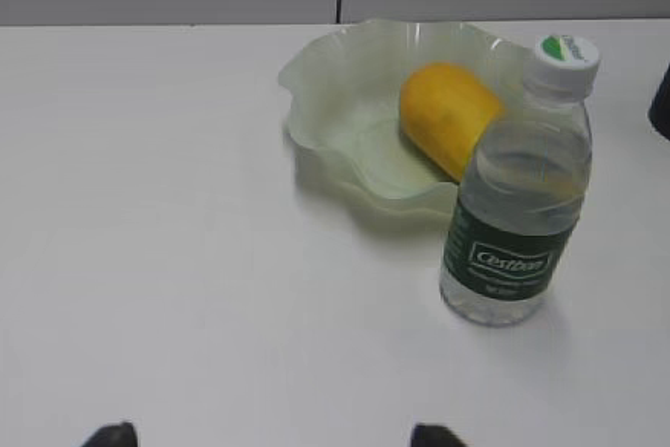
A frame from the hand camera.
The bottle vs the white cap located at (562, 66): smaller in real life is the white cap.
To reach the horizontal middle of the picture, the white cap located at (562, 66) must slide left.
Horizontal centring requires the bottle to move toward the left.
